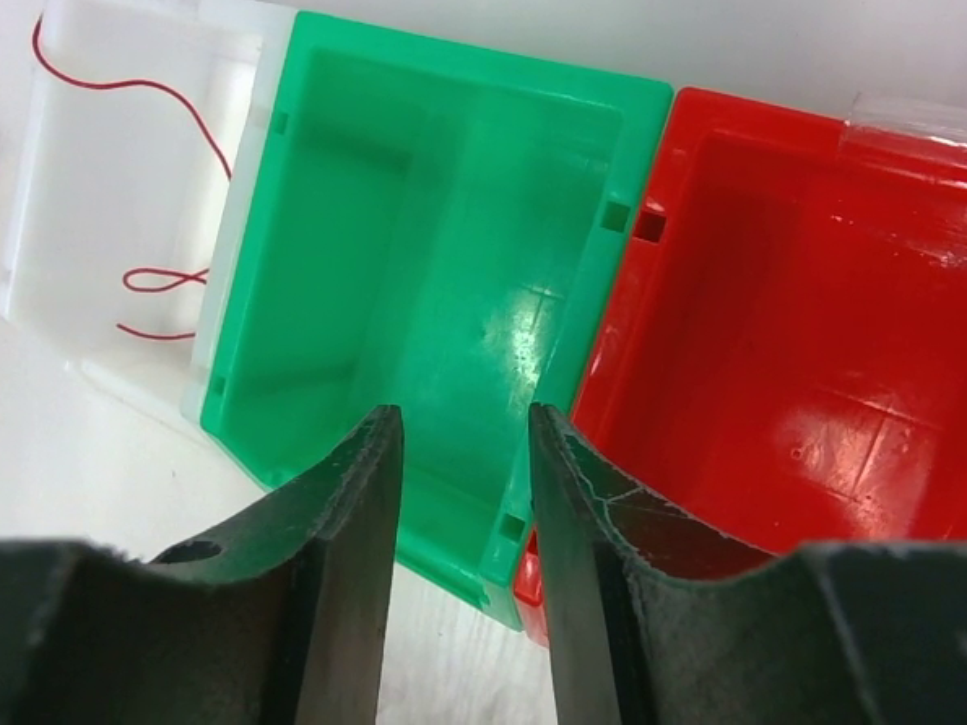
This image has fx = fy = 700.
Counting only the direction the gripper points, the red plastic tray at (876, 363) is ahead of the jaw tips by 54 mm.
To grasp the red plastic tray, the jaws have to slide right.
